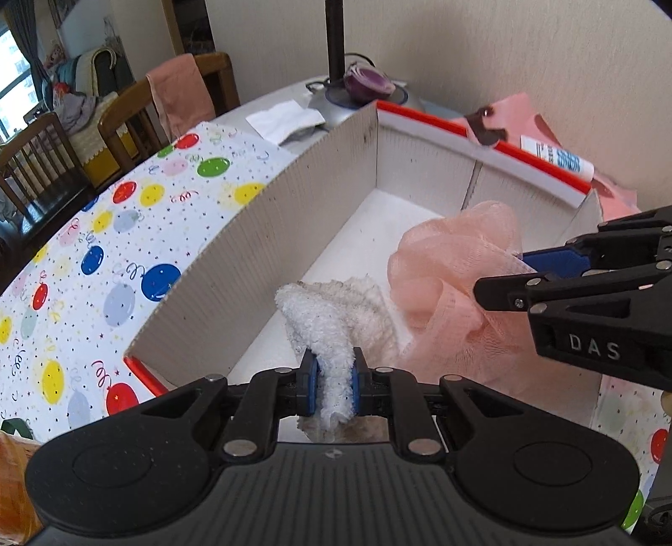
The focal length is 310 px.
[request] Tell me how far into the scene the balloon-print cloth seen at (84, 260) sits, measured from the camera. (in cm) Format: JSON
[reply] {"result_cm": 31.2}
[request] Figure out whether the white fluffy towel seen at (331, 332) or the white cardboard box seen at (234, 252) is nearer the camera. Format: JSON
[reply] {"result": "white fluffy towel"}
[request] the depth at the pouf seen at (453, 269), in cm? Format: JSON
[reply] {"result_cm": 17.1}
